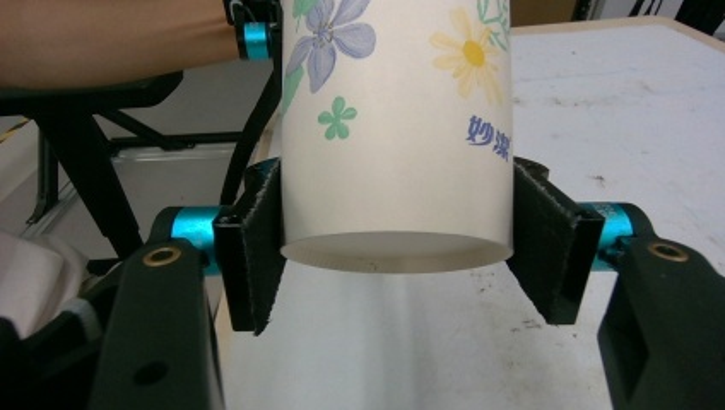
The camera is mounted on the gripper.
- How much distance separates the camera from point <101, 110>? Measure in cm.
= 38.6
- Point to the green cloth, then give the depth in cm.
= no green cloth visible
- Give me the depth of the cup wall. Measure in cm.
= 6.7
